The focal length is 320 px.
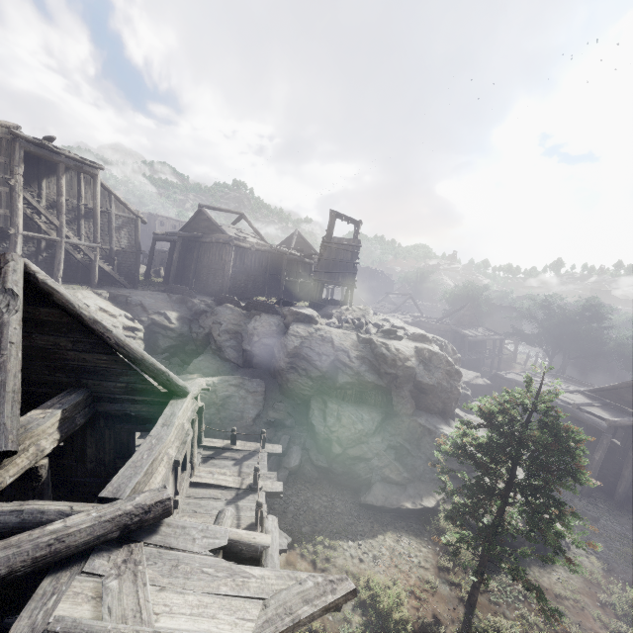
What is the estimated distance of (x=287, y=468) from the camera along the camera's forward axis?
579 inches

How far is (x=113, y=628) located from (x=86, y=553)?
3.64 ft

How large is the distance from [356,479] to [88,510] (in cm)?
1288

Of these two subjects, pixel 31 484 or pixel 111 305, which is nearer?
pixel 31 484

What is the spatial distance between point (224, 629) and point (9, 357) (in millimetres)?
6229

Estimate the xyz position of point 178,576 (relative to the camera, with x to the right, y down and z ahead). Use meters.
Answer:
(-1.75, 3.29, 4.01)

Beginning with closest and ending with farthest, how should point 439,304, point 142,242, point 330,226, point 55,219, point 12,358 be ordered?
point 12,358 → point 55,219 → point 330,226 → point 142,242 → point 439,304

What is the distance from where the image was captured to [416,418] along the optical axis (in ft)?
53.6

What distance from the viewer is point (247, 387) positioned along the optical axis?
17.8 m

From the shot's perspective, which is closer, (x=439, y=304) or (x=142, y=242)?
(x=142, y=242)

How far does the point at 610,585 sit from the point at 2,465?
65.2 feet

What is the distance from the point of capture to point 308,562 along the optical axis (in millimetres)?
10820

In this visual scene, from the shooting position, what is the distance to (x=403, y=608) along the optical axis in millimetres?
9719

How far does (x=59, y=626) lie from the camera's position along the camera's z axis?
3.07 metres

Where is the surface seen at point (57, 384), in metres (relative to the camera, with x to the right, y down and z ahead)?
(-6.74, 1.76, 8.24)

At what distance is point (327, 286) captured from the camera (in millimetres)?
38094

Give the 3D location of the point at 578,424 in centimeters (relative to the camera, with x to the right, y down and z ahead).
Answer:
(1786, 739, 2161)

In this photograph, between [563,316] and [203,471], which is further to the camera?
[563,316]

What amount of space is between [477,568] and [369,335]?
12002 millimetres

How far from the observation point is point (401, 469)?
15.1 metres

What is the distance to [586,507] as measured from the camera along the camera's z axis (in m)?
17.1

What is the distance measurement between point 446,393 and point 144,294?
2281cm

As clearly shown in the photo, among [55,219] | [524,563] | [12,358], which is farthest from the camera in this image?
[55,219]
